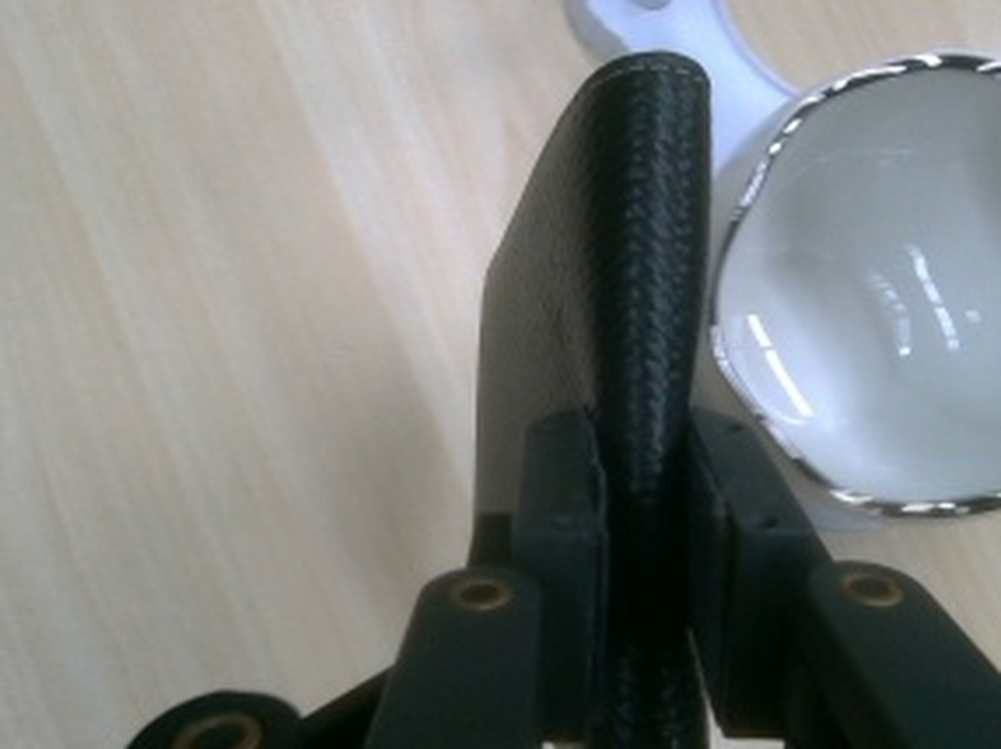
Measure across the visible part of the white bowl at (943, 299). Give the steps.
Real size ≈ 12.3 cm
Edge pixels: (941, 54), (941, 516)
Size in the image = 516 − 54 = 462 px
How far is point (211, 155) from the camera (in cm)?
26.0
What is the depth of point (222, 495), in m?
0.243
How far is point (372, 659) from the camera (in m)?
0.244
